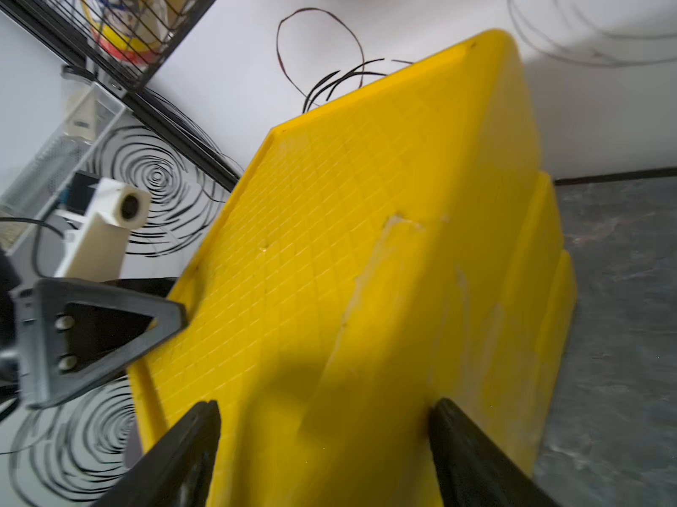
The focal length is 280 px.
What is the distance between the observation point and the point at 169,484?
0.209 feet

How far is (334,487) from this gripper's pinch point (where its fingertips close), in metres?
0.025

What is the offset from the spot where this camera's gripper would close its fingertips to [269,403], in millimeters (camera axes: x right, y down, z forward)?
(-21, 2, 10)

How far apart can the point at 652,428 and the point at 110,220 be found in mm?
384

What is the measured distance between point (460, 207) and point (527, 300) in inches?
3.27

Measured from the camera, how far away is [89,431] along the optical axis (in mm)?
546

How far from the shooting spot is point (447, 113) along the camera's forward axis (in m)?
0.120

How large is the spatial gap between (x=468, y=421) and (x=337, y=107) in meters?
0.184

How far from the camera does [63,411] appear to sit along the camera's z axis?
51.8cm

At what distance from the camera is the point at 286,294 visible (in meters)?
0.129

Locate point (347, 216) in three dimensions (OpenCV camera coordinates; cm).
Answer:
(0.4, -1.5, 12.8)

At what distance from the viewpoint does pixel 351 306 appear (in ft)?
0.316

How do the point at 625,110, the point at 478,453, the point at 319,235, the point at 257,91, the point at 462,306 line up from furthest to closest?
the point at 257,91 > the point at 625,110 > the point at 319,235 > the point at 462,306 > the point at 478,453

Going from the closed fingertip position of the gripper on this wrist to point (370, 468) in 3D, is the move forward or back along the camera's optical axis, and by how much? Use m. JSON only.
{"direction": "back", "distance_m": 0.019}

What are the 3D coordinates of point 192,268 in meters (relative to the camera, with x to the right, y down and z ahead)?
(-0.110, 0.010, 0.206)

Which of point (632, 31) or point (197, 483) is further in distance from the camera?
point (632, 31)

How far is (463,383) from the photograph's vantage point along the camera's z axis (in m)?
0.108

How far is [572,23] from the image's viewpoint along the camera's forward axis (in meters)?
0.223

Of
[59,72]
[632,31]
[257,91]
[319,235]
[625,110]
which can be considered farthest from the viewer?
[59,72]

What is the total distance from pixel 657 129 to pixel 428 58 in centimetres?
24.6

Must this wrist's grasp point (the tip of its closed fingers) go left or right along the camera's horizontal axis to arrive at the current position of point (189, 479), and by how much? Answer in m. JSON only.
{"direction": "left", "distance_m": 0.036}

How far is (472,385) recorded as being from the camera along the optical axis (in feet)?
0.372

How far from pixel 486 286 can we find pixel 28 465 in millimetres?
811

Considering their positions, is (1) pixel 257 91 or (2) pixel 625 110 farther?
(1) pixel 257 91

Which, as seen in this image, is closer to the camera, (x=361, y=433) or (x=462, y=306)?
(x=361, y=433)

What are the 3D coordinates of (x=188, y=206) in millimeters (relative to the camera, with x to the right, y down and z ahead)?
(-357, -104, 651)

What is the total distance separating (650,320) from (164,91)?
29.28 inches
